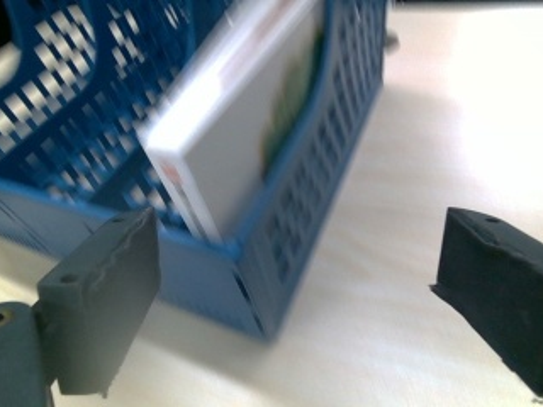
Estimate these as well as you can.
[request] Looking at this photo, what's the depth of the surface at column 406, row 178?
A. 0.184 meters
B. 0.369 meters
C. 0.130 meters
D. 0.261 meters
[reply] D
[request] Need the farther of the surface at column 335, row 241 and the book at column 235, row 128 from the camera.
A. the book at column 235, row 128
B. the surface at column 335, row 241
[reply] B
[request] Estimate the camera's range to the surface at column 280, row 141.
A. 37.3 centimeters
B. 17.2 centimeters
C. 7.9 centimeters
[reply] B
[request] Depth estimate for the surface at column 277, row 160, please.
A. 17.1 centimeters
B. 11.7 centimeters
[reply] A
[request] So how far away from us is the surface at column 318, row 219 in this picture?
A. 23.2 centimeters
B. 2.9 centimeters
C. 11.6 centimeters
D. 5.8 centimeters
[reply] A
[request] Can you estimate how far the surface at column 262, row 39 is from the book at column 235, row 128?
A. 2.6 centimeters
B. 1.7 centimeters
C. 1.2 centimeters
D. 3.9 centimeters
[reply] D
